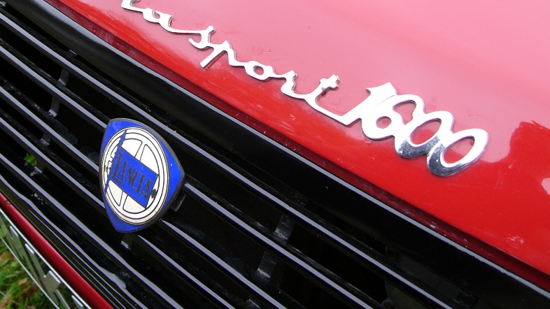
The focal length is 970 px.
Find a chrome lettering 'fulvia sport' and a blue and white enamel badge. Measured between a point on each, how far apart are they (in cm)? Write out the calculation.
Chrome lettering 'fulvia sport': pixel (264, 72), depth ≈ 54.1 cm
Blue and white enamel badge: pixel (136, 175), depth ≈ 58.6 cm
Offset in the image plane ≈ 9.9 cm
Depth offset = 58.6 - 54.1 = 4.5 cm
Total distance = √(offset in the image plane² + depth offset²) = √(9.9² + 4.5²) = 10.9 cm
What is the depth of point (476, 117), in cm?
49.7
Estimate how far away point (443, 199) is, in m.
0.499
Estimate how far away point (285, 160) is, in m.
0.537
